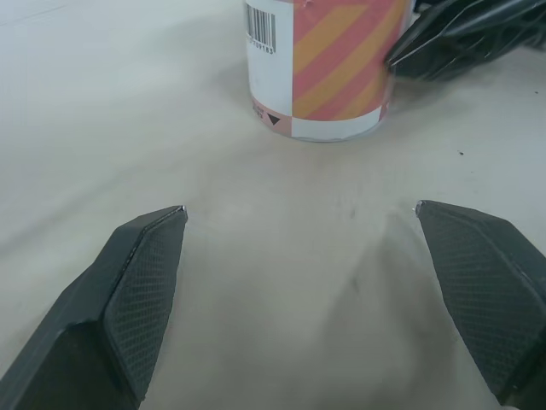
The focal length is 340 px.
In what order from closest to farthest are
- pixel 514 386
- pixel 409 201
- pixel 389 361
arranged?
pixel 514 386, pixel 389 361, pixel 409 201

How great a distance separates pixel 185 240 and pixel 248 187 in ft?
0.098

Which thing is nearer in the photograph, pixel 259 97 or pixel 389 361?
pixel 389 361

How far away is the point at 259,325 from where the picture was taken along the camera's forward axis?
8.9 centimetres

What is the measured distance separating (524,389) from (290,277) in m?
0.057

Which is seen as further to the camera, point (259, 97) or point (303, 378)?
point (259, 97)

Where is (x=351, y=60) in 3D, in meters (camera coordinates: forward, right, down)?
(0.116, 0.027, -0.050)

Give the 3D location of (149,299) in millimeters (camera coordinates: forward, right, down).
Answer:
(72, -26, 20)

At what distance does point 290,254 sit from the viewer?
0.339 feet

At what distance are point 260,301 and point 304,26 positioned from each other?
0.284 ft

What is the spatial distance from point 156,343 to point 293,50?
0.324ft

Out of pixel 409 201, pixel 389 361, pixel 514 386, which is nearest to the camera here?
pixel 514 386

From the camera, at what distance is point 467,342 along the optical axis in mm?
73

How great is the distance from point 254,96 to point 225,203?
2.11 inches

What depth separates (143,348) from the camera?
68 millimetres

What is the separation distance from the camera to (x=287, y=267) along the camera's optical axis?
10.1cm

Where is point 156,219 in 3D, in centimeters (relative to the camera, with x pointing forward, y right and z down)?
(7.9, -2.8, 0.3)

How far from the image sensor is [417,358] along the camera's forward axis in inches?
3.27

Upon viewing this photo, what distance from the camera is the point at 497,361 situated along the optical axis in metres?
0.064

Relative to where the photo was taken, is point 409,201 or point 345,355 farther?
point 409,201

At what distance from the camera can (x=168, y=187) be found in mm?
122

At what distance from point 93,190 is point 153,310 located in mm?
68

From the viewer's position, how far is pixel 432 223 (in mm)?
89
